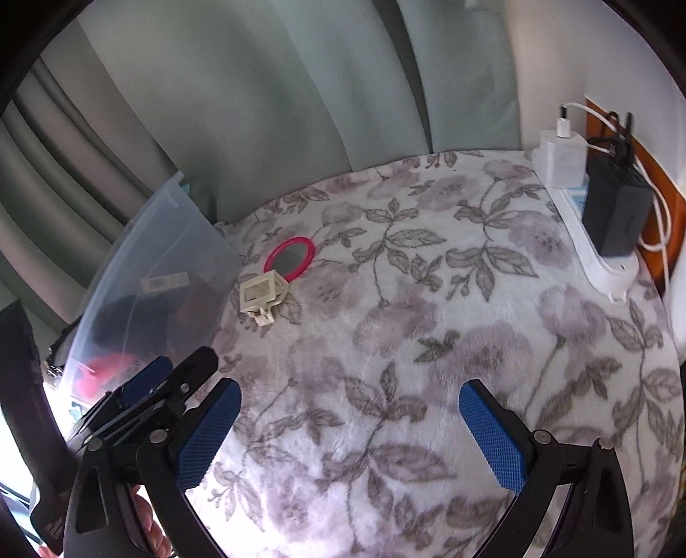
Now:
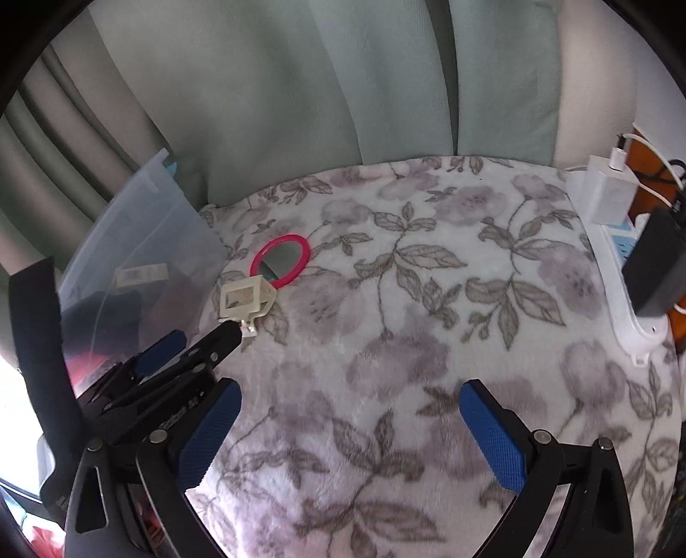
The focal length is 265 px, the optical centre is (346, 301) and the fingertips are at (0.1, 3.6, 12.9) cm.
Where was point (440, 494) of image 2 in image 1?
[444, 430]
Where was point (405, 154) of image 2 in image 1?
[388, 158]
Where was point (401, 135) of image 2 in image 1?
[382, 142]
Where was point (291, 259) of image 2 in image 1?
[298, 257]
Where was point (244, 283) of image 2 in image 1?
[260, 278]
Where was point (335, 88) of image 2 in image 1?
[321, 108]
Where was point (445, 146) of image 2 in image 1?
[421, 147]
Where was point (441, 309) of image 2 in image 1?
[427, 277]
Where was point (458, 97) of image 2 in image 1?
[426, 103]
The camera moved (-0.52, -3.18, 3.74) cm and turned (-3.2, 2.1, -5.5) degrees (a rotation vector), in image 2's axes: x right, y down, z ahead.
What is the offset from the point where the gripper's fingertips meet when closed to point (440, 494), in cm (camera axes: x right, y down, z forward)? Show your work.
Match in image 1: (444, 430)
Lens distortion: too large to triangulate
Depth by eye ≈ 11.6 cm
Right of the camera ≈ 5.5 cm
Down from the camera ≈ 11.2 cm
Offset = (right, down, depth) − fingertips = (5.5, 11.2, 11.6) − (0.1, 3.6, 12.9) = (5.4, 7.6, -1.3) cm
Between the fingers? no
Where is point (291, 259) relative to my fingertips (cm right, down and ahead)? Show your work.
Match in image 1: (298, 257)
Lens distortion: small
With the camera's turn undone = (298, 257) rotated by (3.2, -2.1, 5.5) degrees = (293, 236)
Parallax in y = 236 − 259 = -23 px
Pixels from centre = 236 − 301 = -65 px
Depth = (focal length × move down − pixels from centre × move ahead) ÷ parallax = (265 × (-3.18) − (-65) × 3.74) ÷ (-23) = (-842.7 − (-243.1)) ÷ (-23) = -599.6 ÷ (-23) = 26.1 cm
Right of the camera ≈ -5.6 cm
Down from the camera ≈ -4.3 cm
Offset = (right, down, depth) − fingertips = (-5.6, -4.3, 26.1) − (0.1, 3.6, 12.9) = (-5.7, -7.9, 13.2) cm
Between the fingers? no
